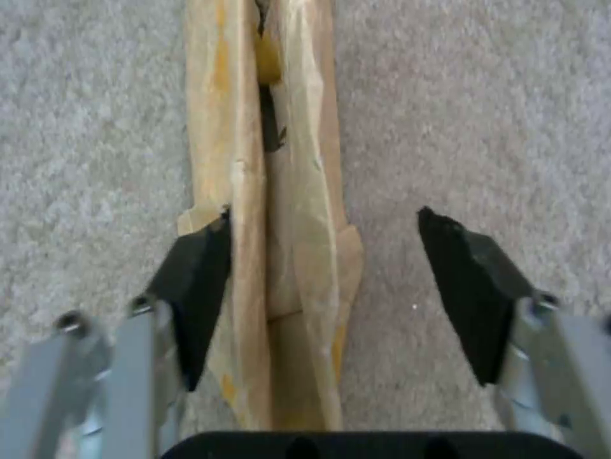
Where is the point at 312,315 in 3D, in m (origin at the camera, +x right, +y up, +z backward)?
(0.002, -0.020, -0.098)

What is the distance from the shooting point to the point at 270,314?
11.5cm

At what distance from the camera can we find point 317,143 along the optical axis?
0.098 metres

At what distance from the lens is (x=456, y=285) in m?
0.100

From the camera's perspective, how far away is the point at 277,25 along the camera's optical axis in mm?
119

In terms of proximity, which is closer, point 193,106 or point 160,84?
point 193,106

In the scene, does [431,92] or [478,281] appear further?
[431,92]

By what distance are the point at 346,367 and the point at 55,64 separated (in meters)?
0.194

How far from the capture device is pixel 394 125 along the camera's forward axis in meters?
0.163

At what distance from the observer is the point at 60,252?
0.502ft

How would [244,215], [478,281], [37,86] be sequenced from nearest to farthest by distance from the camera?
[478,281]
[244,215]
[37,86]

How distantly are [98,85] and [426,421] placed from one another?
211 mm

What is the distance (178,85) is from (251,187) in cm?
8.4

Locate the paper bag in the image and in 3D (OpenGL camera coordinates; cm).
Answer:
[299,192], at (-0.2, 0.9, -10.1)

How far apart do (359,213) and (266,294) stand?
64 mm

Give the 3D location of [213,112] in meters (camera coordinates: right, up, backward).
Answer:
(-0.038, 0.036, -0.125)

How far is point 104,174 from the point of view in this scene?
0.517 ft

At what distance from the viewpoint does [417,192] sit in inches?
6.27
